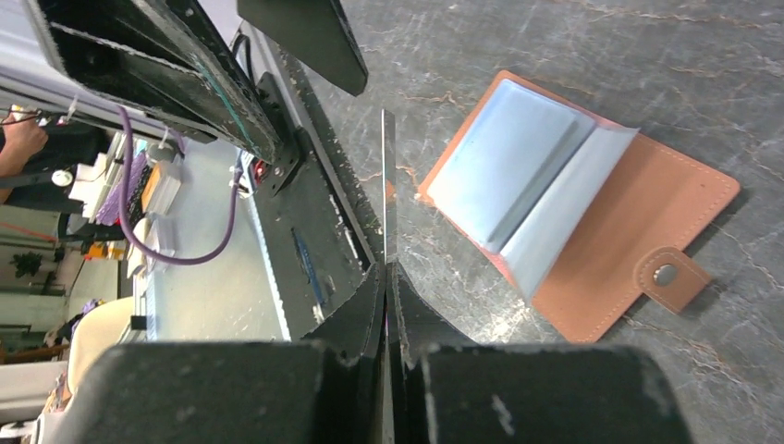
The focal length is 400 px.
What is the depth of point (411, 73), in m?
0.35
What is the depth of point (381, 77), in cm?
37.8
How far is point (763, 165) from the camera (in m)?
0.17
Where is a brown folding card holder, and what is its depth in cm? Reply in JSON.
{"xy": [662, 196], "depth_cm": 19.1}
